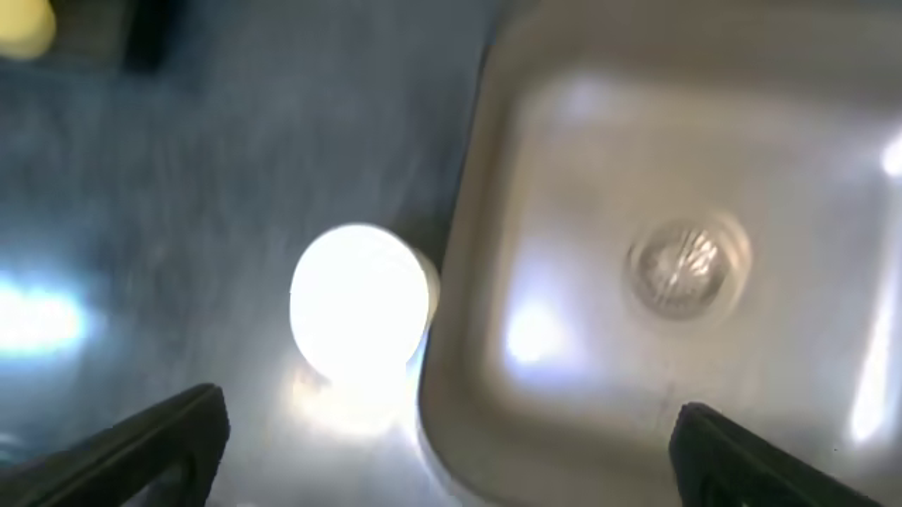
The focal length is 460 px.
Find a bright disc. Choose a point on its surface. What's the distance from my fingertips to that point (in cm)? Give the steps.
Where the fingertips would meet: at (450, 421), depth ≈ 9.7 cm
Bright disc: at (358, 304), depth ≈ 23.1 cm
Ahead = object depth − fingertip depth = 23.1 − 9.7 = 13.4 cm
Right of the fingertips ≈ -4.5 cm
Down from the fingertips ≈ -1.1 cm
Straight-line distance = √(ahead² + right² + down²) = √(13.4² + (-4.5)² + (-1.1)²) = 14.2 cm
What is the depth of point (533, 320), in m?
0.311
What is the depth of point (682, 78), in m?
0.311
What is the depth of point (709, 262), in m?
0.296
